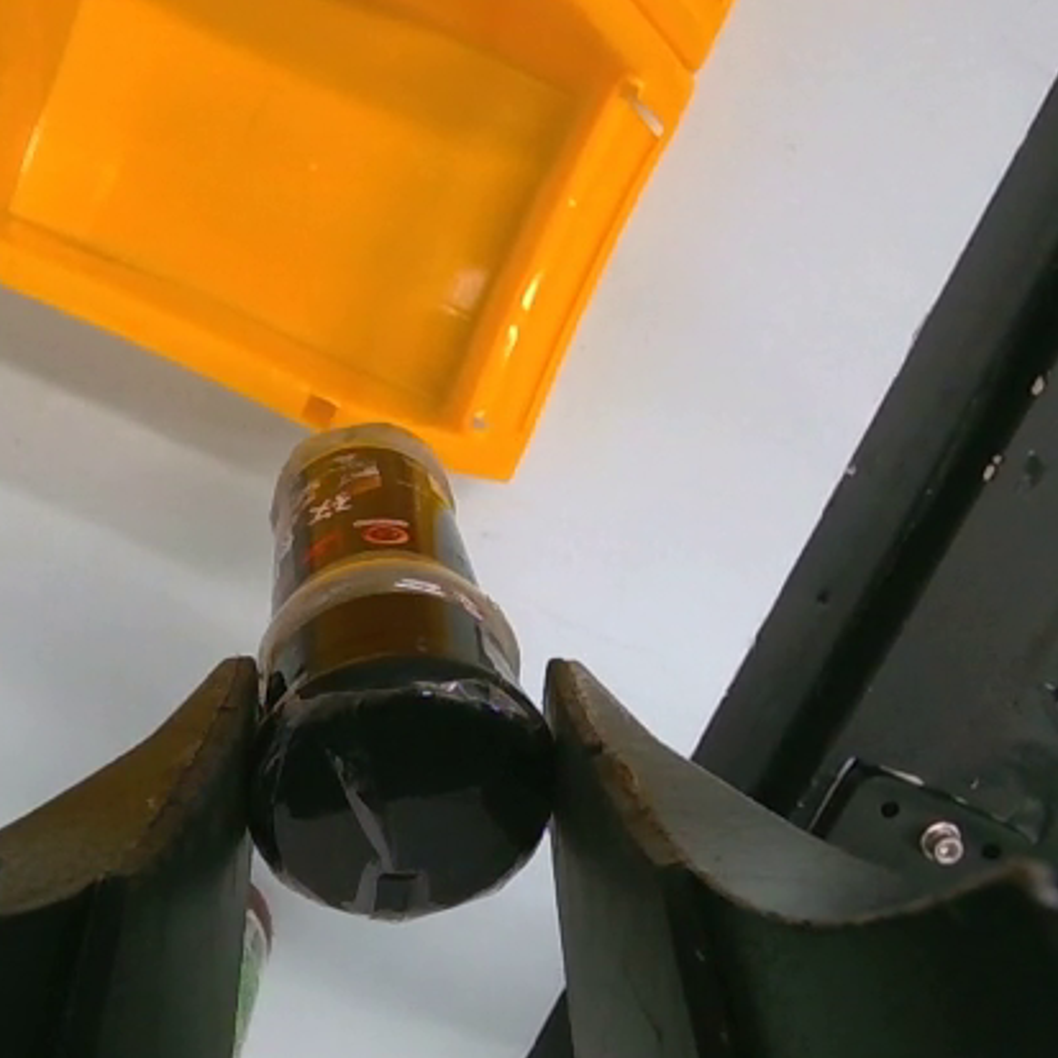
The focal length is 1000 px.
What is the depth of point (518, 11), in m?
0.244
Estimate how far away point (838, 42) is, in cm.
29.0
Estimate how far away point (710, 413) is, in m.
0.316
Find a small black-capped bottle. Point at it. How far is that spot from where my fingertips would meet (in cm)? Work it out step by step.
Where the fingertips would meet: at (408, 687), depth ≈ 14.9 cm
Small black-capped bottle: at (403, 741), depth ≈ 12.3 cm
Ahead = object depth − fingertip depth = 12.3 − 14.9 = -2.6 cm
Right of the fingertips ≈ 0.0 cm
Down from the fingertips ≈ 0.4 cm
Straight-line distance = √(ahead² + right² + down²) = √((-2.6)² + 0.0² + 0.4²) = 2.6 cm
